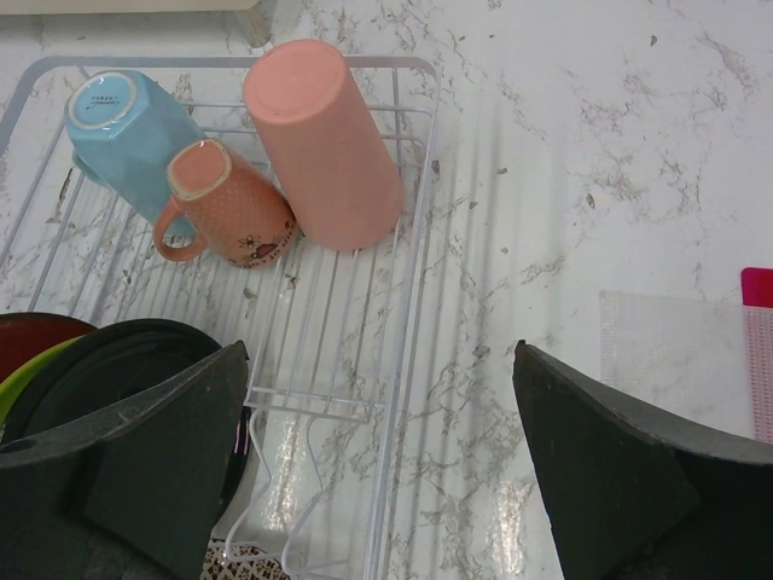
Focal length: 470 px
(1) Give the horizontal offset in the image from the fingertips to the black plate at (122, 359). Report lengths in cm. A rough figure will do. Tell me briefly.
Solution: About 15 centimeters left.
(2) How much further along its pointing direction must the tool tip go to reach the level of the lime green plate at (39, 361), in cm? A rough figure will do. Tell me briefly.
Solution: Looks like 6 centimeters.
(3) Along the approach vector, what's the offset from the TCP to the light blue cup at (127, 127), in cm? A rough figure will do. Tell me briefly.
Solution: 19 centimeters more.
(4) Work out how far left or right the small salmon mug at (243, 218) is from the claw. Report lengths in cm. A rough figure will do. Tell me briefly.
Solution: For the small salmon mug at (243, 218): 9 centimeters left.
(5) Relative to the gripper, how far over to the left or right is the lime green plate at (39, 361), in cm? A rough figure will do. Tell me briefly.
Solution: Maybe 19 centimeters left.
(6) Side offset from my fingertips to the tall pink cup at (333, 166), in cm? A rough figure will do. Tell me briefly.
Solution: Probably 3 centimeters left.
